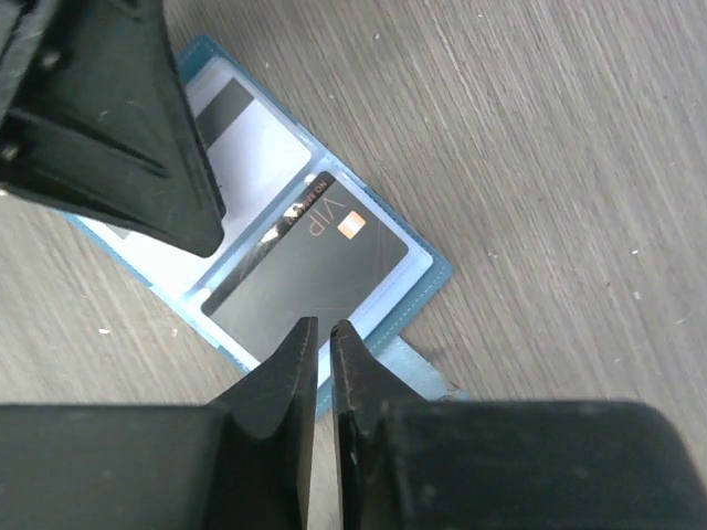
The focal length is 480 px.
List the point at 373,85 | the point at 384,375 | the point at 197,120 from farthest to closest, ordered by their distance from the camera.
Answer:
the point at 373,85 → the point at 197,120 → the point at 384,375

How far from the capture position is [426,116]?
0.747 ft

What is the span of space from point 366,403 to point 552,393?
191mm

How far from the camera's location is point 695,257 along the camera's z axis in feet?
0.797

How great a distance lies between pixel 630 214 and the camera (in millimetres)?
239

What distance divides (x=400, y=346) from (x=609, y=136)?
5.62 inches

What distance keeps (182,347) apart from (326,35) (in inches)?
6.33

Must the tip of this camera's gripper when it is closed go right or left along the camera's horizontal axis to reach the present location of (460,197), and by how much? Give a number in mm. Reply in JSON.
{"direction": "right", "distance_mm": 61}

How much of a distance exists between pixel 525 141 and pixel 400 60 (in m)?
0.071

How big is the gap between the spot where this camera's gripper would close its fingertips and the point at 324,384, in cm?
8.2

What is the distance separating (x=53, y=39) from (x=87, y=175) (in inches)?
1.58

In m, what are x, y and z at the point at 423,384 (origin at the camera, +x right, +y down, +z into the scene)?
(0.033, 0.057, 0.229)

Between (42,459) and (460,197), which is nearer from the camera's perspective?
(42,459)

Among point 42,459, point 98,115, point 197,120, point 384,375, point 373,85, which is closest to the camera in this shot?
point 42,459

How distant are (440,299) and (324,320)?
5.8 cm

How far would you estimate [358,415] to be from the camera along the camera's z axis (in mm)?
74

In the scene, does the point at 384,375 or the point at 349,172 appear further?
the point at 349,172

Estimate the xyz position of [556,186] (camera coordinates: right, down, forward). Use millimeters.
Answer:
(97, -38, 235)

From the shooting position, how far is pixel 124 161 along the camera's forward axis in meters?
0.150

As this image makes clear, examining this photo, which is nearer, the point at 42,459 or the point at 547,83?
the point at 42,459

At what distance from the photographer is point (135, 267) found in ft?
0.682

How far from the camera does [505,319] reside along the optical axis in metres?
0.236

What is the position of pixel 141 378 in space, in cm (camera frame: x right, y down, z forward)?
(-10.1, 5.4, 22.2)

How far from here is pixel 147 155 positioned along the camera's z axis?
0.495 ft

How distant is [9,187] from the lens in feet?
0.435

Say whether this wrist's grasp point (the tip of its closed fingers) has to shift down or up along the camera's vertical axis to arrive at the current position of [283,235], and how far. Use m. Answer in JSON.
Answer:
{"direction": "up", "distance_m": 0.033}

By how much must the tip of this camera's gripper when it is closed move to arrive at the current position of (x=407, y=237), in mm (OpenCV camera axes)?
(34, -32, 71)
